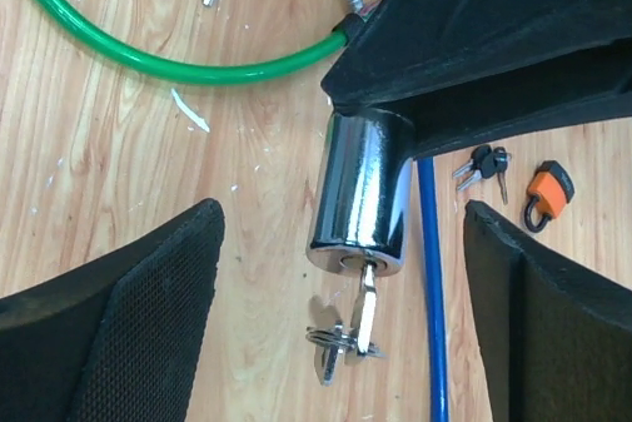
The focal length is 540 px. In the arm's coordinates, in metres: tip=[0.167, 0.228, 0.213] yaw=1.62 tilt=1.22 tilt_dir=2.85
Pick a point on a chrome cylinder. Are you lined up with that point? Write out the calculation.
Chrome cylinder: pixel (364, 180)
Where the gripper would land if it went straight down: (344, 214)
Error right in the picture ≈ -0.007 m, after correcting for the viewing angle (in raw pixels, the point is right of the landing spot)
Error up in the picture ≈ 0.007 m
Picture right, in the arm's axes = (cos(yaw), sin(yaw)) = (cos(1.62), sin(1.62)) = (-0.049, 0.999)
Picture up, in the arm's axes = (-sin(yaw), cos(yaw)) = (-0.999, -0.049)
Move = error right × picture right + error up × picture up = -0.007 × (-0.049, 0.999) + 0.007 × (-0.999, -0.049) = (-0.007, -0.007) m
Target = tip + move = (0.167, 0.228) + (-0.007, -0.007) = (0.160, 0.221) m
Length of the move = √((-0.007)² + (-0.007)²) = 0.010 m
Lined up (within 0.02 m)? 0.010 < 0.02, so yes
